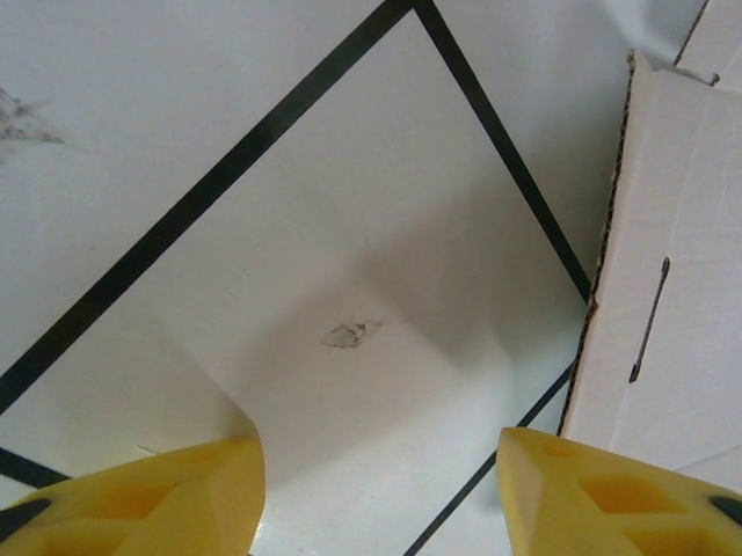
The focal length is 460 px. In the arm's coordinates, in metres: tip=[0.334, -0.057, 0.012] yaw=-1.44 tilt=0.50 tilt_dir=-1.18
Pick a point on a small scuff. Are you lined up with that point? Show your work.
Small scuff: pixel (348, 335)
Where the gripper would land: (365, 434)
Gap right in the image ≈ -0.003 m
Gap up in the image ≈ 0.025 m
Image right, in the arm's axes = (cos(yaw), sin(yaw)) = (cos(-1.44), sin(-1.44)) = (0.130, -0.991)
Image up, in the arm's axes = (-sin(yaw), cos(yaw)) = (0.991, 0.130)
Move = gap right × image right + gap up × image up = -0.003 × (0.130, -0.991) + 0.025 × (0.991, 0.130) = (0.024, 0.006) m
New position = tip + move = (0.334, -0.057) + (0.024, 0.006) = (0.358, -0.051) m
Length of the move = √(0.024² + 0.006²) = 0.025 m
Lined up (within 0.02 m)? 0.025 ≥ 0.02, so no
